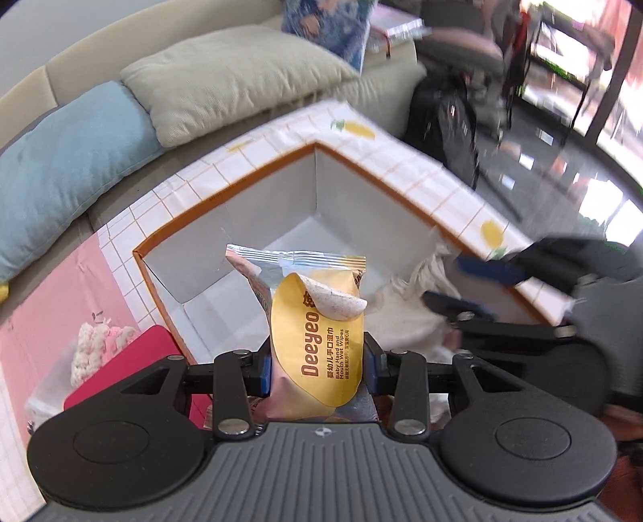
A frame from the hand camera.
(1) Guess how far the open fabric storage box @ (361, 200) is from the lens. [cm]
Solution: 29.6 centimeters.
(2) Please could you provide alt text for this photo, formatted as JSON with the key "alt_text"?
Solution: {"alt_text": "A black gripper holds a snack packet with a yellow label above an open box with brown trim, beside a sofa with pillows."}
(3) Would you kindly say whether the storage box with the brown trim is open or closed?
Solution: The storage box is open at the top.
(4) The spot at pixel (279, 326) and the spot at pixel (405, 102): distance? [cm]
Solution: 87.8 centimeters.
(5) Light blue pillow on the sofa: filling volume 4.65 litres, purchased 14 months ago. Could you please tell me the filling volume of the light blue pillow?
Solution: 4.65 litres
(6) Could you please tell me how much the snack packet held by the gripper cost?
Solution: I'm afraid the packet's price can't be determined from this photo.
